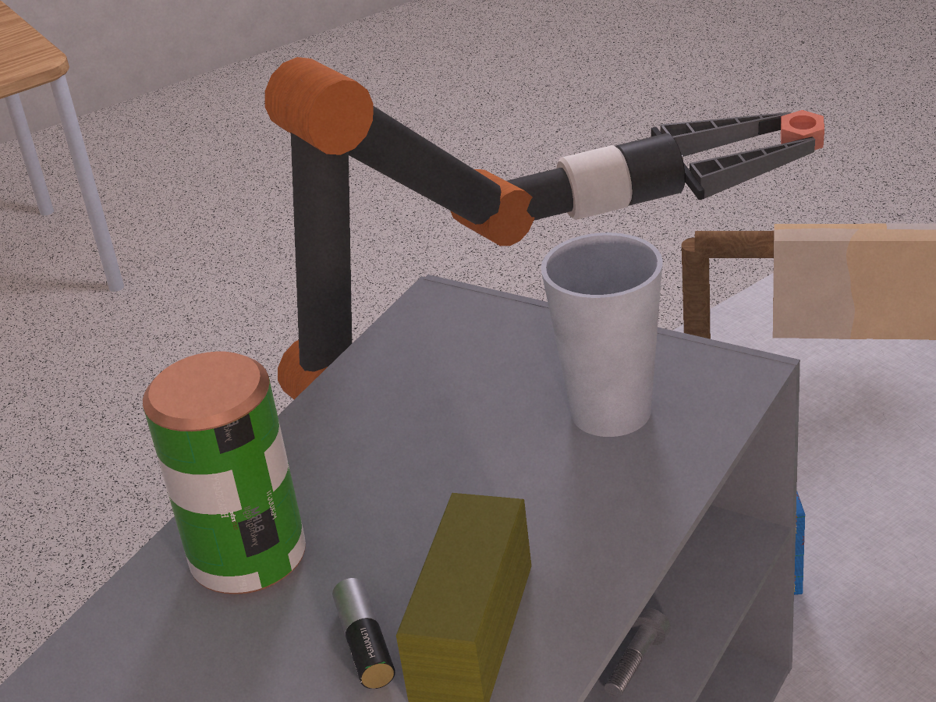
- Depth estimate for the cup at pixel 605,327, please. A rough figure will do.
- roughly 0.85 m
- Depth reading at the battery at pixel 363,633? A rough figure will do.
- roughly 0.77 m
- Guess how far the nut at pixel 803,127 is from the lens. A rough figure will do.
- roughly 1.42 m
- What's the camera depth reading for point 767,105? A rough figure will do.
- roughly 3.15 m
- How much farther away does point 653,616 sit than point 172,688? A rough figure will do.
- roughly 0.16 m
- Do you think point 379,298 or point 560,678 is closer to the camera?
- point 560,678
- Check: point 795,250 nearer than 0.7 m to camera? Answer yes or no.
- no
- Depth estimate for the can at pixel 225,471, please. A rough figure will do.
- roughly 0.77 m
